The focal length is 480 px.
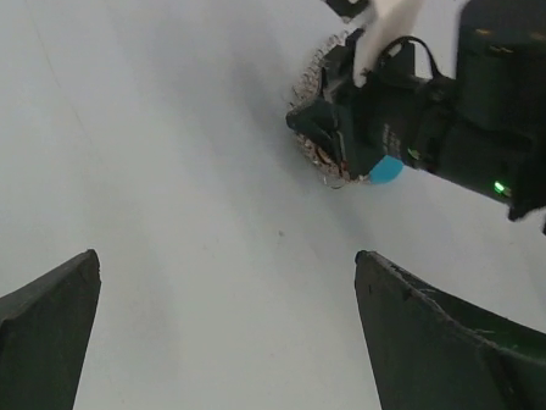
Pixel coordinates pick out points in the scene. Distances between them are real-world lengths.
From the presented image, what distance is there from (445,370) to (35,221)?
0.31m

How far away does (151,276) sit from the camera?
352mm

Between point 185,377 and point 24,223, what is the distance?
0.525 ft

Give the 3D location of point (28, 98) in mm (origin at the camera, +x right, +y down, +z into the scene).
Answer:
(-188, -82, 351)

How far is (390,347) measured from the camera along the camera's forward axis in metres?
0.12

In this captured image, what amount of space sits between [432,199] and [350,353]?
18.2cm

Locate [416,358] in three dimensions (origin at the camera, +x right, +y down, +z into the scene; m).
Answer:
(0.031, 0.033, 0.107)

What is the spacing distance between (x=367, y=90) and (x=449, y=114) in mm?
52

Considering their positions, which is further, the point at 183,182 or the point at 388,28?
the point at 183,182

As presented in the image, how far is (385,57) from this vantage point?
0.31 metres

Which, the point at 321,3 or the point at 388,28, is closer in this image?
the point at 388,28

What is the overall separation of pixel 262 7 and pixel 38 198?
0.29 metres

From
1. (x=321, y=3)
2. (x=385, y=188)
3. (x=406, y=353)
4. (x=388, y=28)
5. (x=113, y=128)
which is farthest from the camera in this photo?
(x=321, y=3)

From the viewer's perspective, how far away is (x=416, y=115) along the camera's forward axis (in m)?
0.31

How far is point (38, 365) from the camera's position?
0.10 meters

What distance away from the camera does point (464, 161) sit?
0.959 feet

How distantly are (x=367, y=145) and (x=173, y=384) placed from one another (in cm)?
22.0

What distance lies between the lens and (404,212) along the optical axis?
471 millimetres

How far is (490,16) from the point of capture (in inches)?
9.10

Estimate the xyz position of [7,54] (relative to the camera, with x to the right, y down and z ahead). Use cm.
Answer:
(-20.7, -11.8, 35.4)

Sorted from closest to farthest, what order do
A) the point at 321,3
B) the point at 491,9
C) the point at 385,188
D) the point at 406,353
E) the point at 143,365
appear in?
the point at 406,353, the point at 491,9, the point at 143,365, the point at 385,188, the point at 321,3

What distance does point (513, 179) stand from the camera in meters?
0.28

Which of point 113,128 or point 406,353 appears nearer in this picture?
point 406,353
